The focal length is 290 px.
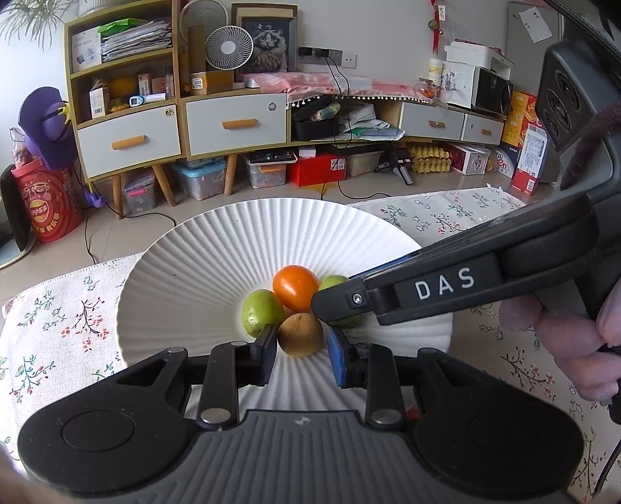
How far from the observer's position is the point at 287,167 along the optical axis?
1.15 m

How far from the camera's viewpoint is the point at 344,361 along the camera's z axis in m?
0.10

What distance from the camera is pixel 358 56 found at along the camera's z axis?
3.712 feet

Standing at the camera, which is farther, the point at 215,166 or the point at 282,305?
the point at 215,166

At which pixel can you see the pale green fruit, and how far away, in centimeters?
(262,312), 16.8 centimeters

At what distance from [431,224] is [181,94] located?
890 mm

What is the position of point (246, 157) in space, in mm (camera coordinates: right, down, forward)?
(-215, -419, 1057)

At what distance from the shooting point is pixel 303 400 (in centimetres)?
12.9

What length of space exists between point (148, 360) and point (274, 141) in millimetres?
1038

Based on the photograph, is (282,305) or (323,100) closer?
(282,305)

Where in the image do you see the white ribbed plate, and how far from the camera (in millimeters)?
(217, 247), 221 millimeters

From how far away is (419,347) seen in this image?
141mm

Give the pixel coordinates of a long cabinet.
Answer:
(233,123)

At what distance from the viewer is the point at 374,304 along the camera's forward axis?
101 millimetres

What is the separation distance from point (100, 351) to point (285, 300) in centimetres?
14.3

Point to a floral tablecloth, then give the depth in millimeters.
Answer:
[70,318], 186 millimeters

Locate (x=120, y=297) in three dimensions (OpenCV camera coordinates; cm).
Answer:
(-11.2, 1.9, 15.2)

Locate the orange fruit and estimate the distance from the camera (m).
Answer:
[295,286], 0.183 m

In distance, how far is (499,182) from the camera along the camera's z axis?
1.46 m

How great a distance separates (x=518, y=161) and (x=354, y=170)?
119.3cm

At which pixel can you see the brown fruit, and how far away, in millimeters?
[301,335], 143 millimeters

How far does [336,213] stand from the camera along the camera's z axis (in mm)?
245
